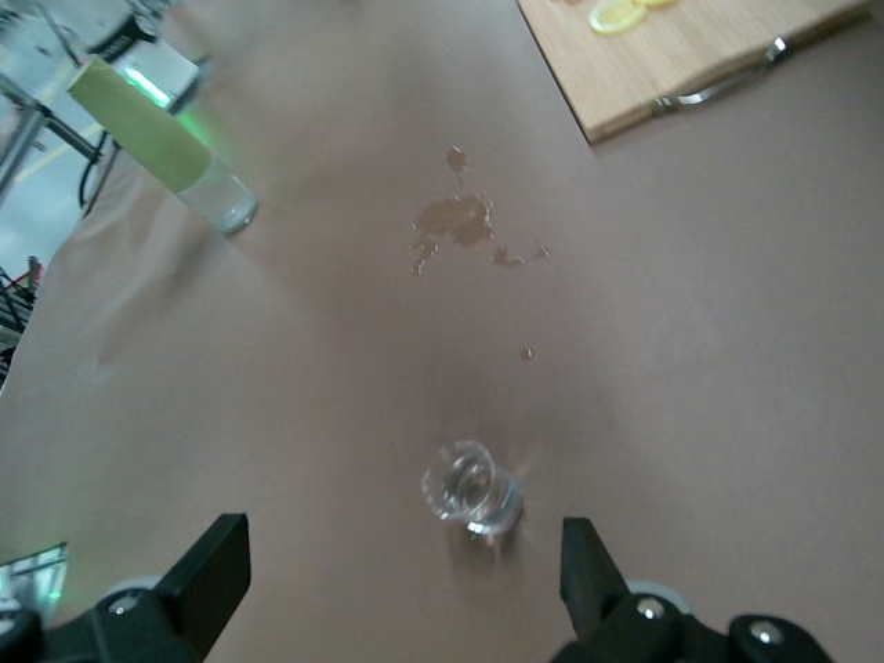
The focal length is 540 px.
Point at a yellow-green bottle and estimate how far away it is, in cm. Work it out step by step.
Pixel: (158, 138)
Edge pixels: (145, 167), (182, 125)
Size in pixels = √((182 - 145)² + (167 - 125)²) = 56 px
True size ≈ 6.7 cm
Depth = focal length × true size / size in pixels = 540 × 6.7 / 56 = 64.6 cm
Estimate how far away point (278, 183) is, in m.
0.740
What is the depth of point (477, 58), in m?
0.676
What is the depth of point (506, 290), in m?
0.467
